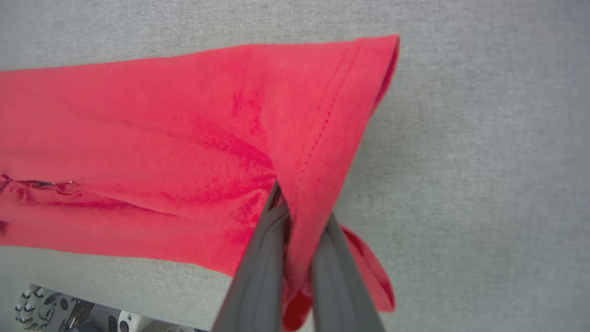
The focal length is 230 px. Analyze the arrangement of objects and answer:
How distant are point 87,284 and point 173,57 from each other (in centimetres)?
20.9

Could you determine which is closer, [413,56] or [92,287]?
[413,56]

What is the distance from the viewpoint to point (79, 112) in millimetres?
165

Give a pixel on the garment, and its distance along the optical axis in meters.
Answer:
(162, 138), 0.154 meters

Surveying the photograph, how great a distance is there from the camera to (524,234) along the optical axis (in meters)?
0.123

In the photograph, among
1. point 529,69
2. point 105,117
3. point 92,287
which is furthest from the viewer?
point 92,287

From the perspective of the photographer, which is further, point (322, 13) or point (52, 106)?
point (52, 106)

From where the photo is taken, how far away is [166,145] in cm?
15.3

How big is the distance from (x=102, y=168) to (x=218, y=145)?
0.311 ft

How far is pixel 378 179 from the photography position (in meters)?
0.134

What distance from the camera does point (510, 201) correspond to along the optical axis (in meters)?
0.124

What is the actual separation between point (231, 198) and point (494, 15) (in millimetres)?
192

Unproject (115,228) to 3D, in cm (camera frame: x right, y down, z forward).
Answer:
(-13.3, 4.8, 16.4)

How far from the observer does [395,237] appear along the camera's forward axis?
13.5 centimetres

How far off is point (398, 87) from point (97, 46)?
214 millimetres

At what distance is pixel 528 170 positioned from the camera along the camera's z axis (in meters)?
0.121

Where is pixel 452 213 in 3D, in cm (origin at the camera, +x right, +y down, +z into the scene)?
(9.3, 2.9, 12.9)

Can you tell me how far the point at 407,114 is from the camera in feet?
0.426
